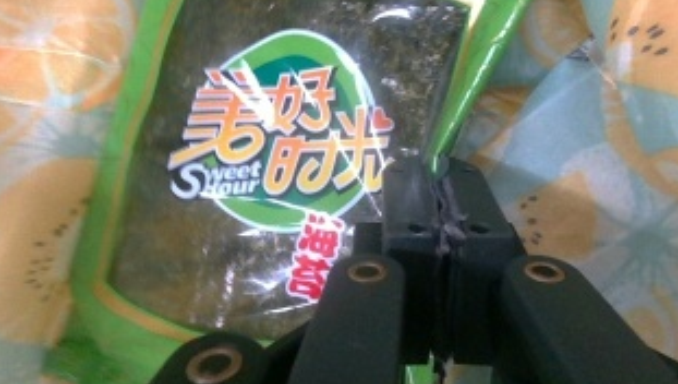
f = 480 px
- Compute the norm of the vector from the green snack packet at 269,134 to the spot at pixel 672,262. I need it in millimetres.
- 81 mm
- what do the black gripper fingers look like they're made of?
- black plastic, with metal at the joints
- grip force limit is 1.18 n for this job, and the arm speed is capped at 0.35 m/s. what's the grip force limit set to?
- the grip force limit is 1.18 n.
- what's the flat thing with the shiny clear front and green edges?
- it's a packet of dried seaweed.
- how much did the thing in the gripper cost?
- i can't tell what it cost from the photo.
